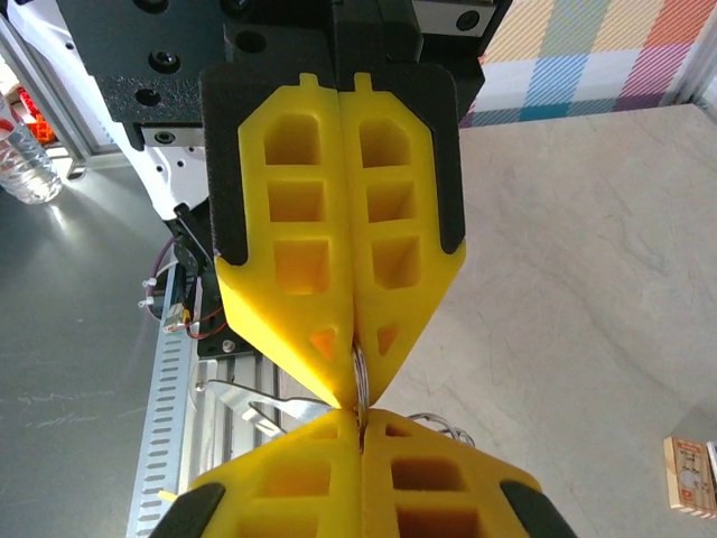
lens-to-pixel column 334, row 418 distance (millimeters)	85
Euclidean pixel column 334, row 418–pixel column 362, row 210 (millimeters)	41
distance camera to pixel column 143, row 205 (millimeters)	625
pixel column 413, row 72 range from camera (millimeters)	89
